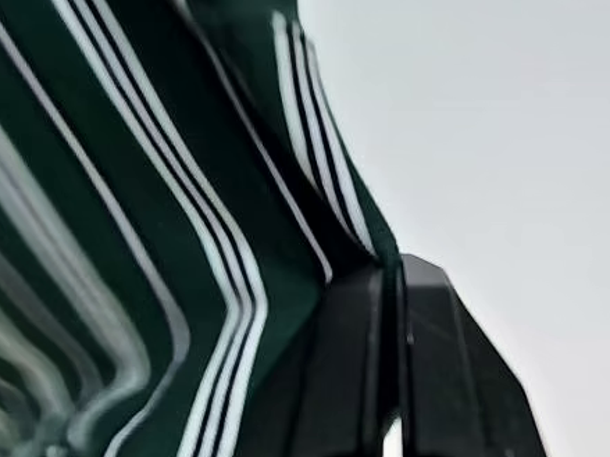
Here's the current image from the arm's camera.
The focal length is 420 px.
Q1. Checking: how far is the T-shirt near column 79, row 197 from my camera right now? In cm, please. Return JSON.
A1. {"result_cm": 13.6}

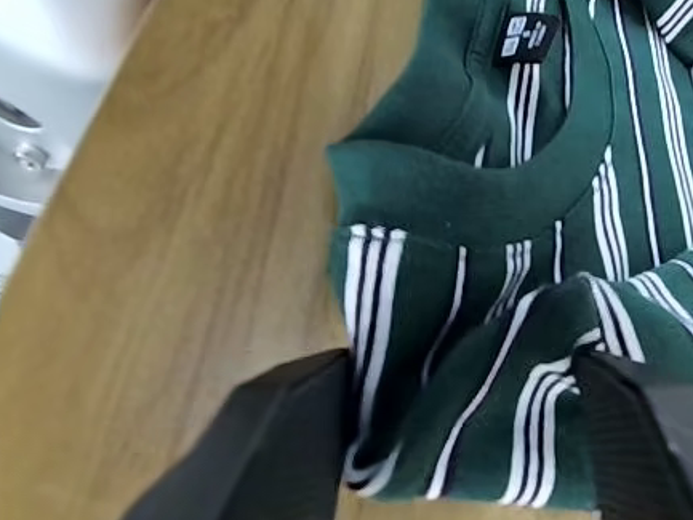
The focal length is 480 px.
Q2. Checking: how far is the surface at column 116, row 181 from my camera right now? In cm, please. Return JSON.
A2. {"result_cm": 11.8}

